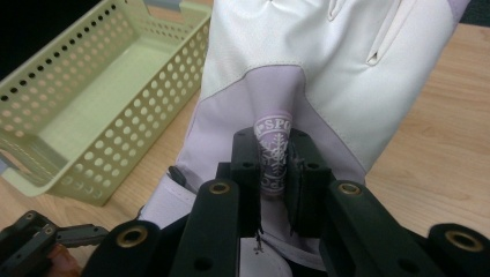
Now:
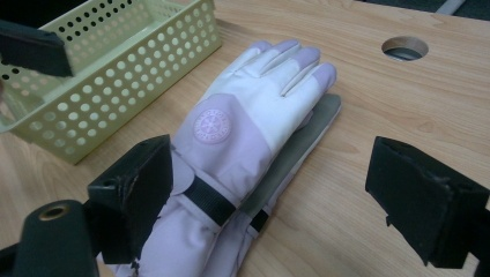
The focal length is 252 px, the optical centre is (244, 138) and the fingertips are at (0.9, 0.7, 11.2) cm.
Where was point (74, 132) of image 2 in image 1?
[100, 176]
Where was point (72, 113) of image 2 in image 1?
[97, 159]
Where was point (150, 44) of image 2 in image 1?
[161, 77]
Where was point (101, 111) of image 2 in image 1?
[122, 150]
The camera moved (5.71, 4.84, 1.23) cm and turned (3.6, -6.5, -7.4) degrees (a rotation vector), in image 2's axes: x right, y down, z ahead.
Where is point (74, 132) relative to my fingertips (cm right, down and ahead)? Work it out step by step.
Match in image 1: (100, 176)
Lens distortion: small
With the camera's turn undone = (100, 176) rotated by (-3.6, 6.5, 7.4) degrees = (130, 173)
Parallax in x = 130 - 74 = 56 px
Pixels from centre = 130 - 244 = -114 px
Depth = (focal length · move right - pixels from centre · move ahead) / parallax = (252 · 5.71 - (-114) · 1.23) / 56 = (1438.92 - (-140.22)) / 56 = 1579.14 / 56 = 28.2 cm
Right of the camera ≈ -19.2 cm
Down from the camera ≈ -0.7 cm
From the fingertips = (right, down, depth) - fingertips = (-19.2, -0.7, 28.2) - (0.9, 0.7, 11.2) = (-20.1, -1.4, 17.0) cm
Between the fingers? no
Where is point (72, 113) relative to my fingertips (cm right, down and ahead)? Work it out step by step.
Match in image 1: (97, 159)
Lens distortion: small
With the camera's turn undone = (97, 159) rotated by (-3.6, 6.5, 7.4) degrees = (130, 157)
Parallax in x = 130 - 72 = 58 px
Pixels from centre = 130 - 244 = -114 px
Depth = (focal length · move right - pixels from centre · move ahead) / parallax = (252 · 5.71 - (-114) · 1.23) / 58 = (1438.92 - (-140.22)) / 58 = 1579.14 / 58 = 27.2 cm
Right of the camera ≈ -18.8 cm
Down from the camera ≈ -2.7 cm
From the fingertips = (right, down, depth) - fingertips = (-18.8, -2.7, 27.2) - (0.9, 0.7, 11.2) = (-19.7, -3.4, 16.0) cm
Between the fingers? no
